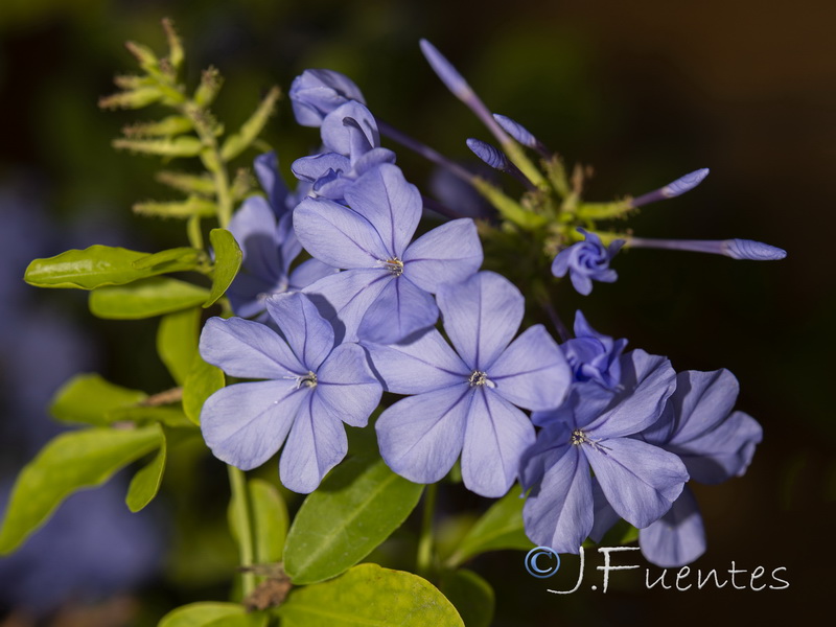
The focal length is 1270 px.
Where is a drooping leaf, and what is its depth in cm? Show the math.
Position in the image: (92, 268)
Endpoints: (23, 276), (192, 265)
Apparent size = √((192 - 23)² + (276 - 265)²) = 169 px
Physical size ≈ 2.2 cm
Depth = focal length · physical size / apparent size = 1270 · 2.2 / 169 = 16.5 cm
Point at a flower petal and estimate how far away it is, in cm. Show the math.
Position in the image: (418, 365)
Endpoints: (372, 362), (466, 367)
Apparent size = √((466 - 372)² + (367 - 362)²) = 94 px
Physical size ≈ 1.1 cm
Depth = focal length · physical size / apparent size = 1270 · 1.1 / 94 = 14.9 cm
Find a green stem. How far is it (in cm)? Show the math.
Position in the image: (242, 526)
Endpoints: (236, 468), (250, 593)
Apparent size = √((250 - 236)² + (593 - 468)²) = 126 px
Physical size ≈ 1.8 cm
Depth = focal length · physical size / apparent size = 1270 · 1.8 / 126 = 18.1 cm
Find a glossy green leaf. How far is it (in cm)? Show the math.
Position in the image: (347, 518)
Endpoints: (287, 572), (396, 474)
Apparent size = √((396 - 287)² + (572 - 474)²) = 147 px
Physical size ≈ 1.9 cm
Depth = focal length · physical size / apparent size = 1270 · 1.9 / 147 = 16.4 cm
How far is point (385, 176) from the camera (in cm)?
15.5
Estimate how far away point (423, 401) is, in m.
0.156
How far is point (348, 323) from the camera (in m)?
0.159
